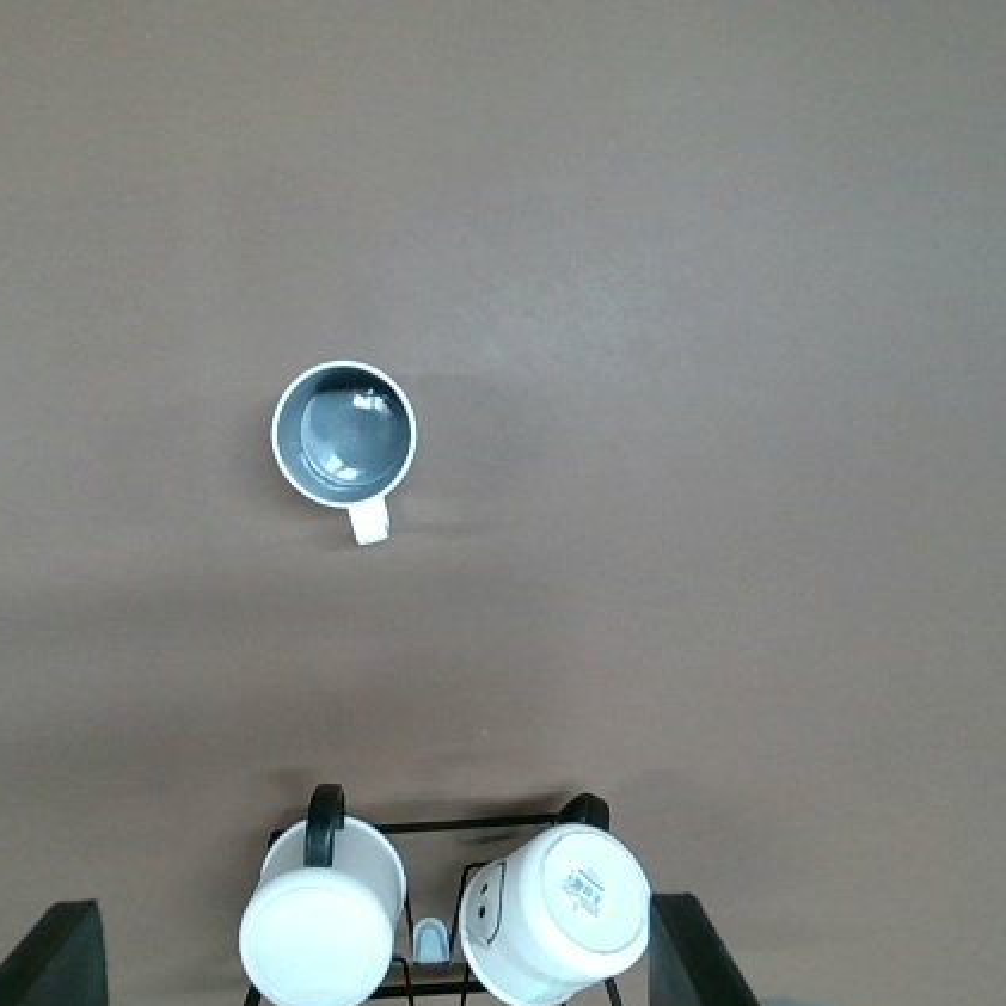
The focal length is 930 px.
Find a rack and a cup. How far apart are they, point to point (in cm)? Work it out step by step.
Rack: at (424, 973), depth ~ 64.8 cm
Cup: at (345, 424), depth ~ 60.5 cm
Offset across the image ~ 38.2 cm
Depth offset = 64.8 - 60.5 = 4.3 cm
Total distance = sqrt(offset across the image**2 + depth offset**2) = sqrt(38.2**2 + 4.3**2) = 38.4 cm
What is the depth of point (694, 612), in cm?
63.8
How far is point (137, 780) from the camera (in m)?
0.659
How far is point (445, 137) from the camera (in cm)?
58.4
